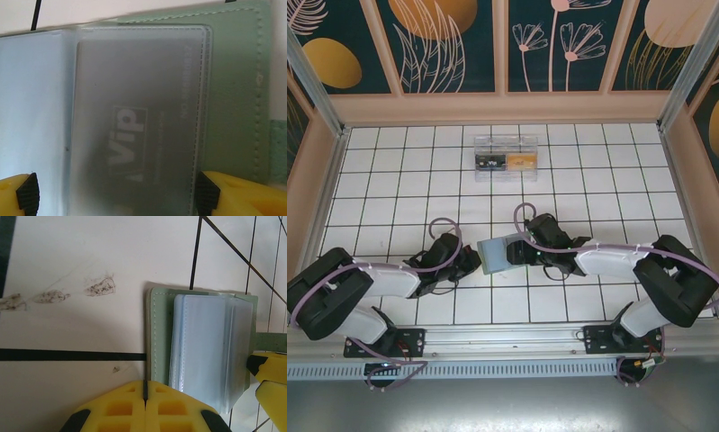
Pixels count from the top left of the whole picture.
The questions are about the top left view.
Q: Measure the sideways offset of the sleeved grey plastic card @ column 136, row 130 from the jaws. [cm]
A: 0.9cm to the right.
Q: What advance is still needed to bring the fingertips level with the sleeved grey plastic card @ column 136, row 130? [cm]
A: Around 1.9cm.
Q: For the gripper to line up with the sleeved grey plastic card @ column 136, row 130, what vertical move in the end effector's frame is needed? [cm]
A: 1.2cm up.
